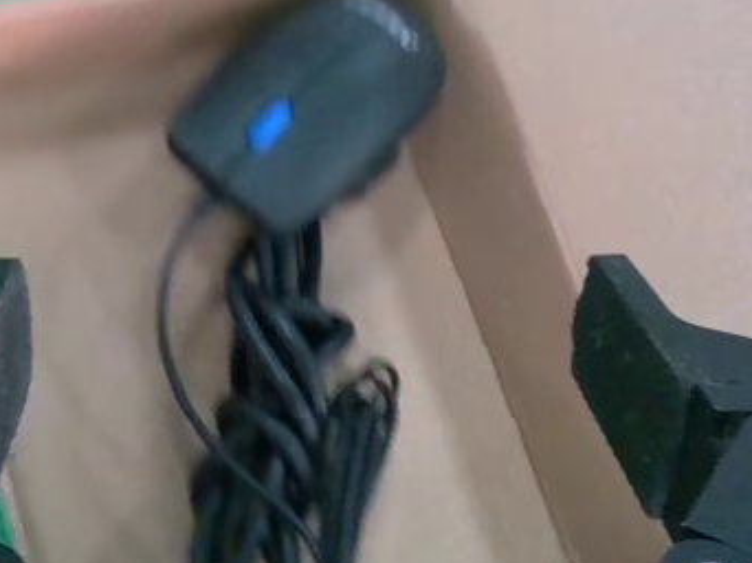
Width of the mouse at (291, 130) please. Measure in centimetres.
Approx. 6.2 centimetres
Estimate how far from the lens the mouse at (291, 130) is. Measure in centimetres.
Approx. 31.0 centimetres
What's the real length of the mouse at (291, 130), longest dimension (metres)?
Approx. 0.088 metres
